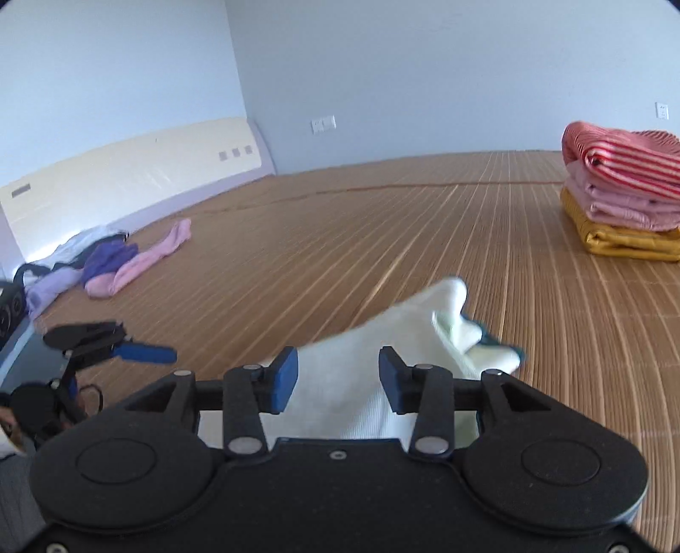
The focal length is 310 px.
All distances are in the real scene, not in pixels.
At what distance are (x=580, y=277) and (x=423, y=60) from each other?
156.0cm

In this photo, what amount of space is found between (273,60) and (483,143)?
1415mm

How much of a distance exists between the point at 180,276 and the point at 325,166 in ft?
5.03

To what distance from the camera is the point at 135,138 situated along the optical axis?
4.269ft

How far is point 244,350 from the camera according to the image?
0.971 ft

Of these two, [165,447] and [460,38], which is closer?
[165,447]

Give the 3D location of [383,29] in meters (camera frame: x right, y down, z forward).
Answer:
(0.257, -1.341, 1.308)

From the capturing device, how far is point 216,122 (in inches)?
68.08

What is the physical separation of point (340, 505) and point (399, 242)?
43.3cm

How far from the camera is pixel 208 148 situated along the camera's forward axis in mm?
1668

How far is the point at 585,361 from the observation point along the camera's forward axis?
170 millimetres

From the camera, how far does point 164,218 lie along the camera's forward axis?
4.694 feet

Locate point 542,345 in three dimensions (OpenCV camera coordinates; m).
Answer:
(0.160, 0.054, 0.202)

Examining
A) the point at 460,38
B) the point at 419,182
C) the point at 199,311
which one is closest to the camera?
the point at 199,311

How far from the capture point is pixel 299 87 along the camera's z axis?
1.72 meters

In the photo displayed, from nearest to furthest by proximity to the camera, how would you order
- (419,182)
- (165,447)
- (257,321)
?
(165,447) → (257,321) → (419,182)

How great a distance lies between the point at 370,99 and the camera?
1560mm

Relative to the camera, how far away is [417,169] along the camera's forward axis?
109.0cm

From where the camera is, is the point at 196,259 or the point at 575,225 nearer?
the point at 575,225

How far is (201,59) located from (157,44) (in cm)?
35.0

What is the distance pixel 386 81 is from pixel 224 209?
1.11 metres

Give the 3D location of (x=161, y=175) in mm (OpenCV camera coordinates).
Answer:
(-936, -536, 1431)

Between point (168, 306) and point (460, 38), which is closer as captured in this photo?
point (168, 306)
